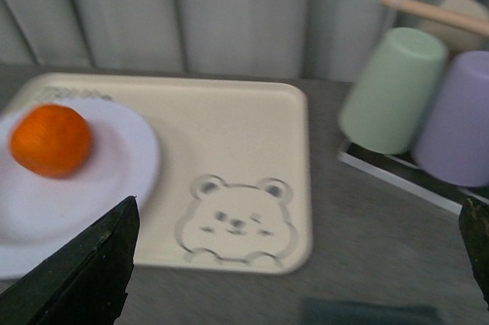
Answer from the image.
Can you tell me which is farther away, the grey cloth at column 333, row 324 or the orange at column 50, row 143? In terms of distance to the camera, between the grey cloth at column 333, row 324 and the orange at column 50, row 143 the larger belongs to the orange.
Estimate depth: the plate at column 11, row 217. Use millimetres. Along the camera's viewing axis, the plate at column 11, row 217 is 410 mm out.
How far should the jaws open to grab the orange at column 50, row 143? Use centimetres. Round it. The span of the orange at column 50, row 143 from edge to edge is 8 cm.
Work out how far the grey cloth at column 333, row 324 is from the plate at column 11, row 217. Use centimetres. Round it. Taking depth into account, the grey cloth at column 333, row 324 and the plate at column 11, row 217 are 34 cm apart.
